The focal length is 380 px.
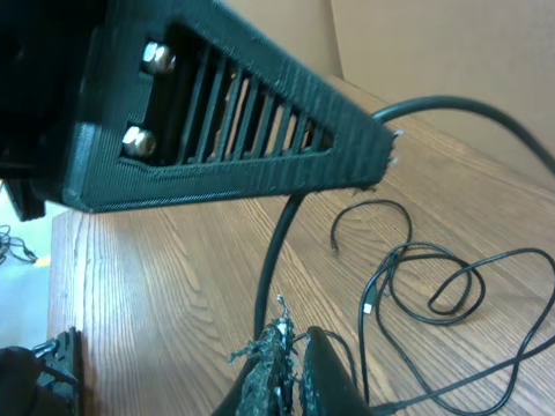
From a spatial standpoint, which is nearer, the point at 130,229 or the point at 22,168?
the point at 22,168

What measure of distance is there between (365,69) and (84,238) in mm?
743

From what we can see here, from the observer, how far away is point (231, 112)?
10.0 centimetres

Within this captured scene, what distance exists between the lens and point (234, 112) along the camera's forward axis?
3.99 inches

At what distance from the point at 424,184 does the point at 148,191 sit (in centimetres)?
62.0

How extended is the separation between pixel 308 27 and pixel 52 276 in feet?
2.695

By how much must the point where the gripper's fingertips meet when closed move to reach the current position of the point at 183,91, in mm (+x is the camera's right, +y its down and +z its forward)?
(-31, -65, 6)

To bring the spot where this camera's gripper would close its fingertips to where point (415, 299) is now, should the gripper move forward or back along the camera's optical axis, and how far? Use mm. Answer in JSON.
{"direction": "forward", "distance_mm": 399}

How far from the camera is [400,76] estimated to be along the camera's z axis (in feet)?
2.525

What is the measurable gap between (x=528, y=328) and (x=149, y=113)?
0.493 meters

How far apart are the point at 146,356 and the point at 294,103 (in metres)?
0.568

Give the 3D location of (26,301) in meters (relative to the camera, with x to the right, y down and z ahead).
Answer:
(-1.381, 0.513, 2.146)

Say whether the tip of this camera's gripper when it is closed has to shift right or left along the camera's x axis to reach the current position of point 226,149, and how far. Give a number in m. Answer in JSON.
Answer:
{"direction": "left", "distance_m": 0.020}

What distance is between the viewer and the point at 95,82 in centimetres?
9.2

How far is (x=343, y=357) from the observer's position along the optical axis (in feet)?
1.540

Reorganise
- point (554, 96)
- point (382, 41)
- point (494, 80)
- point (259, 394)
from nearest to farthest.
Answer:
point (259, 394) < point (554, 96) < point (494, 80) < point (382, 41)

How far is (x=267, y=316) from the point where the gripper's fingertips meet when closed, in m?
0.469

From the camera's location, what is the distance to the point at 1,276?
238.2 centimetres

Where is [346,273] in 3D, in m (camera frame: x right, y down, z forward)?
(0.104, 0.098, 0.558)

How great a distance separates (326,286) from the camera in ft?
1.819

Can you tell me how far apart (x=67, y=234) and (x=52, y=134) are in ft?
2.887

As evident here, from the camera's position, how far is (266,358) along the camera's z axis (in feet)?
0.237

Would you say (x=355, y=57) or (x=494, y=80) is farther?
(x=355, y=57)

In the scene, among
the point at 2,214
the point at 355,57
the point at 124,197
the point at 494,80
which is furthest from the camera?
the point at 2,214

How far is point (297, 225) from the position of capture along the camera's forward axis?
66.3cm

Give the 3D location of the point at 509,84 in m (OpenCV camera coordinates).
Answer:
(0.346, -0.184, 0.533)

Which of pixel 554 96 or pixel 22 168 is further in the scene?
pixel 554 96
